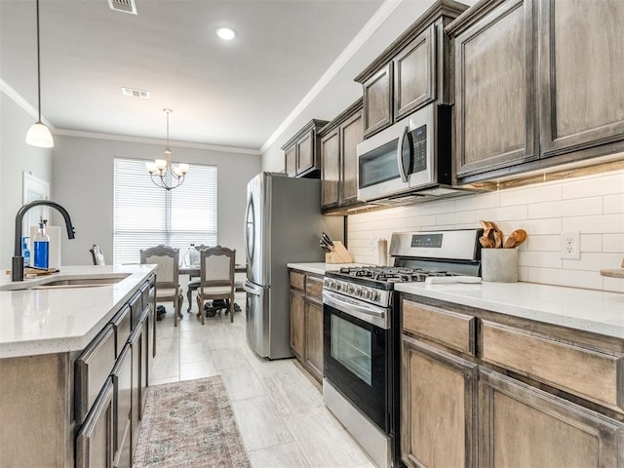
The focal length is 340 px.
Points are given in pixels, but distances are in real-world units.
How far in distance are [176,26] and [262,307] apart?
262 centimetres

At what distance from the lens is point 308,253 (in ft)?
11.1

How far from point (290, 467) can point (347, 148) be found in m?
2.30

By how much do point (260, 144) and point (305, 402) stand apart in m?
5.17

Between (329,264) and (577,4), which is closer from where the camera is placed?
(577,4)

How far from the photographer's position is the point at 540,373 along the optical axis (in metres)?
1.02

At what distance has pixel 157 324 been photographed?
4605mm

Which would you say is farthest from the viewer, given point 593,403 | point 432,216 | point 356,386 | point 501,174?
point 432,216

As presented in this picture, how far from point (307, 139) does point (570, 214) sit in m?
2.70

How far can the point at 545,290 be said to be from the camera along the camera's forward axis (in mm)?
1446

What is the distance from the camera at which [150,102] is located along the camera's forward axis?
4.62 metres

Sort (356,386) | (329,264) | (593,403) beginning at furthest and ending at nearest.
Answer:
(329,264) → (356,386) → (593,403)

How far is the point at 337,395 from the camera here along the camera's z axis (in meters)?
2.13

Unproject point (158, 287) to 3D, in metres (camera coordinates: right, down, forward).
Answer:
(-2.05, 0.71, 4.60)

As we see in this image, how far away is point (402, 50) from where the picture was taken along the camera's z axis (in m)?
2.07

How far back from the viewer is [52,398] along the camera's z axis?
30.9 inches

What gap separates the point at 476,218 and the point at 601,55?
101cm

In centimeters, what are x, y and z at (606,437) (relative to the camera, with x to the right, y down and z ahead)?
(74, 51, 87)

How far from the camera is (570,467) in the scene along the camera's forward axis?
95 cm

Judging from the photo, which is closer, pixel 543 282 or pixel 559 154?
pixel 559 154

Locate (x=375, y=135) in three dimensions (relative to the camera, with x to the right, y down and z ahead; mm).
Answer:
(435, -674, 2348)

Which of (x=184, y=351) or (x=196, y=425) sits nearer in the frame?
(x=196, y=425)

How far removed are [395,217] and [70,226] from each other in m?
2.19
